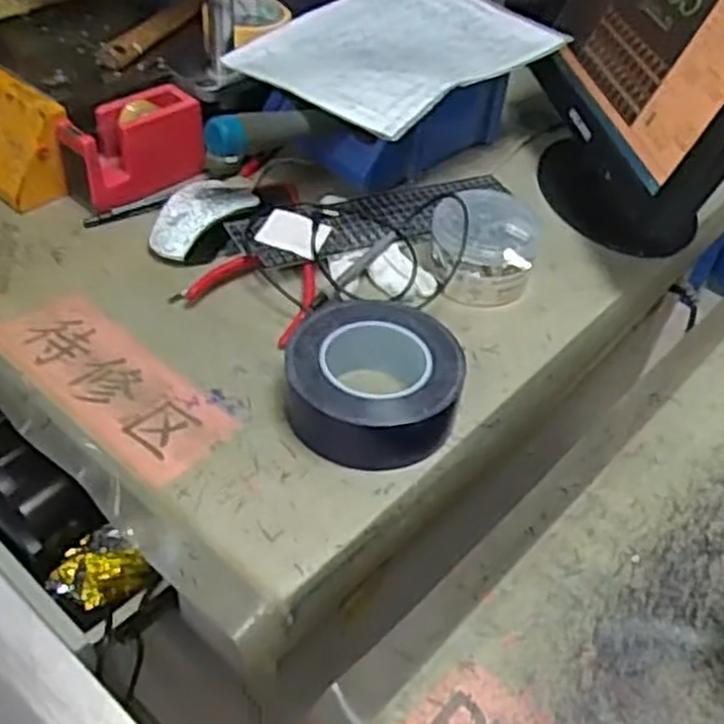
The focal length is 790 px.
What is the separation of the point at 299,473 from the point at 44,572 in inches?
10.18

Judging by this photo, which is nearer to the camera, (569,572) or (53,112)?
(569,572)

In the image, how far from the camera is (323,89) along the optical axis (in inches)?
28.49

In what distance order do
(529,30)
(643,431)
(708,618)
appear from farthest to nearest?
(529,30)
(643,431)
(708,618)

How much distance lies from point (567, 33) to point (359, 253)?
1.173ft

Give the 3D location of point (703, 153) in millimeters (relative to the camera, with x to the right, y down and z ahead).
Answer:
(286, -174, 659)

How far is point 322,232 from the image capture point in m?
0.742

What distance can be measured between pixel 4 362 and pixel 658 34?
631 millimetres

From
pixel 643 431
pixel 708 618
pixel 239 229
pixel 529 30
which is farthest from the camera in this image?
pixel 529 30

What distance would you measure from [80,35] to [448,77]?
1.285ft

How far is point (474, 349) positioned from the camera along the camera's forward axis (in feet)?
2.213

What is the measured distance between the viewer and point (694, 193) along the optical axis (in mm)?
673

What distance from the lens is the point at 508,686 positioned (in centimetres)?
47.4

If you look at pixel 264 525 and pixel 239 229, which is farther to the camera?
pixel 239 229

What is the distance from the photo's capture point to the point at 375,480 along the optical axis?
22.28 inches

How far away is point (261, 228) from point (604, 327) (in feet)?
1.082

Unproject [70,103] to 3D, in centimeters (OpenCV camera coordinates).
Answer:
(-26.6, -23.6, 74.6)

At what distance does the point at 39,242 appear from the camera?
730 mm

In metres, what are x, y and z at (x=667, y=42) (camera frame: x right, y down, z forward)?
(0.275, -0.287, 0.711)

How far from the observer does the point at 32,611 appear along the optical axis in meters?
0.609

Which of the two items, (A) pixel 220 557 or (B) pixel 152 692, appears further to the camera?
(B) pixel 152 692

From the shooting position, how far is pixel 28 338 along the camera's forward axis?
2.092 ft

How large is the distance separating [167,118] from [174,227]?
0.127 meters
